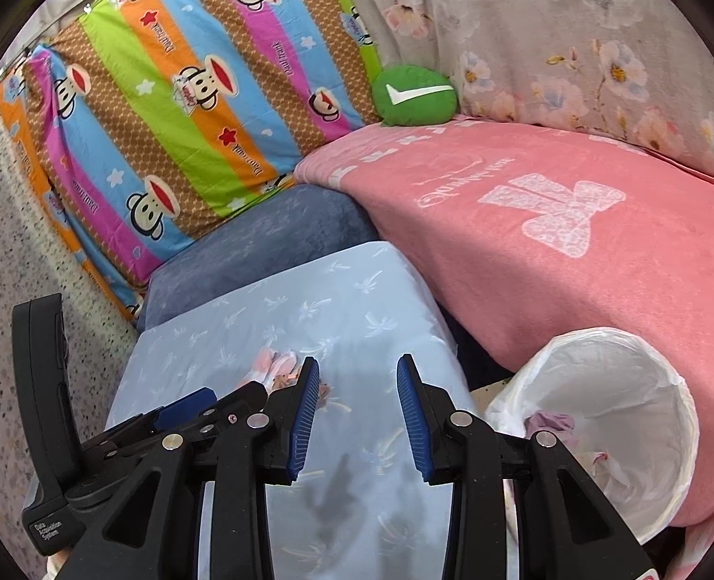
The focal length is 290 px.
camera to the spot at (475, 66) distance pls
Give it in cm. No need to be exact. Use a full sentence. In this image, the depth of the spot at (475, 66) is roughly 74 centimeters.
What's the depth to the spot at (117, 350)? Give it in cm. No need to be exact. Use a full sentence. The depth at the spot at (117, 350) is 74 centimeters.
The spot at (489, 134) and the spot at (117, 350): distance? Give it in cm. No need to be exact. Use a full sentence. The 3D distance between the spot at (489, 134) and the spot at (117, 350) comes to 142 centimeters.
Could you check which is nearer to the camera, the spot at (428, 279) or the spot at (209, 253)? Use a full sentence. Between the spot at (428, 279) and the spot at (209, 253), the one closer to the camera is the spot at (428, 279).
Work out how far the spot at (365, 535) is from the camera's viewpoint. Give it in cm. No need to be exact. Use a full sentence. The distance between the lens and the spot at (365, 535) is 19 centimeters.
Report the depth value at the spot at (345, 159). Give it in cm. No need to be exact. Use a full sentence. The photo places the spot at (345, 159) at a depth of 88 centimeters.
